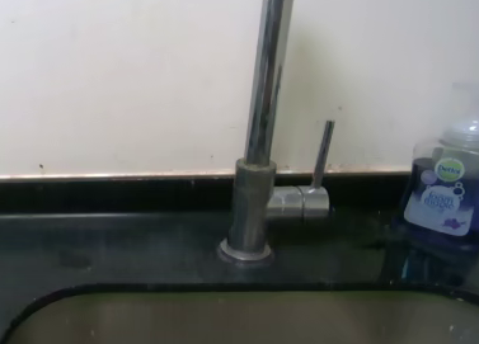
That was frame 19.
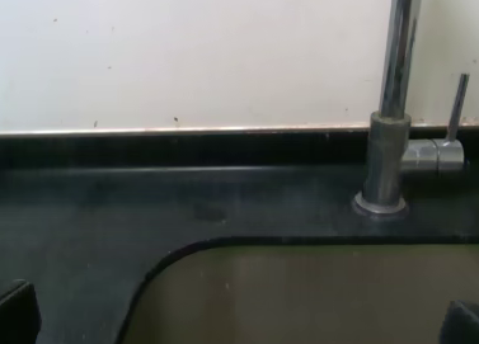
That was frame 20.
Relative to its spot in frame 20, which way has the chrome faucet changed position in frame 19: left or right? left
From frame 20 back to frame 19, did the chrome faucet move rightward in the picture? no
